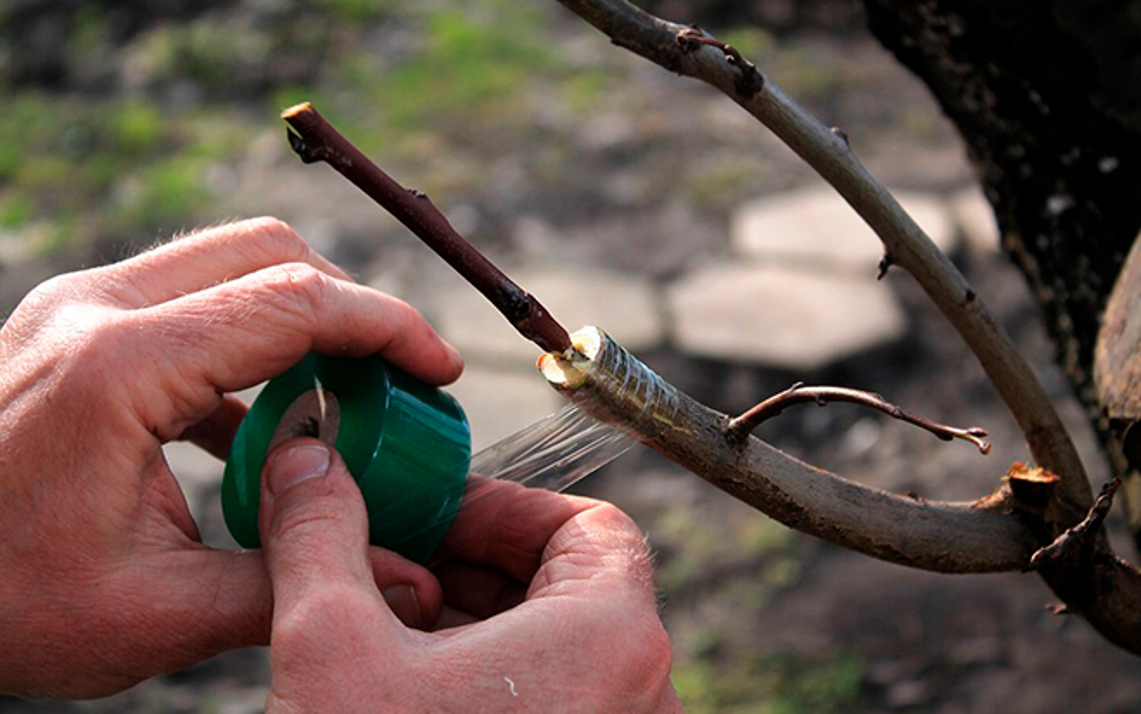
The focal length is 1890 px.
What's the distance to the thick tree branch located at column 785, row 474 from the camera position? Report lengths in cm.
49.9 centimeters
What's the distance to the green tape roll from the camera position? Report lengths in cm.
53.0 centimeters
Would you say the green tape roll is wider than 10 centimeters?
no
